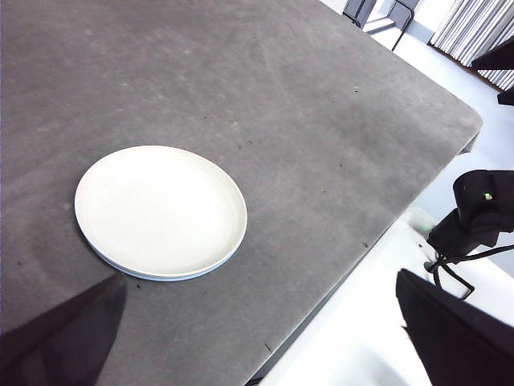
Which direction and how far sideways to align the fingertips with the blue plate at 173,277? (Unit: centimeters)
Looks like 10.2 centimeters left.
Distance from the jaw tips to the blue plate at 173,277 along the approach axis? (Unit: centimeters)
Still 24.8 centimeters.
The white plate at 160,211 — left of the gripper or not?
Yes
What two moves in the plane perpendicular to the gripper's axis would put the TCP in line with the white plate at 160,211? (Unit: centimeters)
You'd move 13.5 centimeters left and 11.8 centimeters down.
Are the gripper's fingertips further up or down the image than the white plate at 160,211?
The gripper's fingertips are further down in the image.
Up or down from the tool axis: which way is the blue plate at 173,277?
Shift down.
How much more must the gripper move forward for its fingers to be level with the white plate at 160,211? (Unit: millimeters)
Roughly 334 millimeters ahead of the tips.
